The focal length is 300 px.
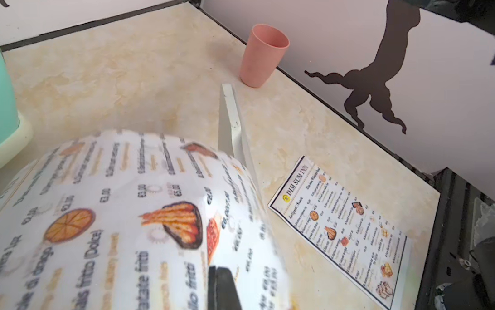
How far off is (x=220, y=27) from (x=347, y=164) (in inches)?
16.85

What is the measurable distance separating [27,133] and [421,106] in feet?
2.395

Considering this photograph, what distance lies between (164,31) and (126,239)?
2.159ft

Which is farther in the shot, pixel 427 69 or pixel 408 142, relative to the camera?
pixel 408 142

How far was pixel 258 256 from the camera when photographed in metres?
0.137

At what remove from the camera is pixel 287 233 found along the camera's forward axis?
1.540 ft

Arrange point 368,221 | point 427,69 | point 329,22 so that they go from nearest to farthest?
point 368,221 → point 427,69 → point 329,22

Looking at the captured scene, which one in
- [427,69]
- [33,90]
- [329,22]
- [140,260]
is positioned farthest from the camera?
[329,22]

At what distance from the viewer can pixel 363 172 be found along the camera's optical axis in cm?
61.9

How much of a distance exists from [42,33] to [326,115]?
23.93 inches

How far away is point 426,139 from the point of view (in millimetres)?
722

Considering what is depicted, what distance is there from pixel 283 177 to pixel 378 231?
16.7cm

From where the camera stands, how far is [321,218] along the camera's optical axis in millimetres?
511

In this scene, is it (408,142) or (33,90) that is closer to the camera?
(33,90)

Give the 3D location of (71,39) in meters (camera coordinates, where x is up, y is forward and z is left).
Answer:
(0.206, 0.519, 0.336)

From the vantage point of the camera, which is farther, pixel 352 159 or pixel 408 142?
pixel 408 142

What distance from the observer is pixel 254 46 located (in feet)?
1.877

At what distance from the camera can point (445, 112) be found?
0.676 meters

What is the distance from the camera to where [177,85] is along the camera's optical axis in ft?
1.835

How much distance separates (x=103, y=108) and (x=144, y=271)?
45.3cm

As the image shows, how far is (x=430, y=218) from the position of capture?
2.014 ft

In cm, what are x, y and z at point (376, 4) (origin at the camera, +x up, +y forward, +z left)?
(28.7, 63.2, -25.7)

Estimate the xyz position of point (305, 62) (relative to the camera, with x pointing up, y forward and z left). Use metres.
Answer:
(0.220, 0.771, -0.140)
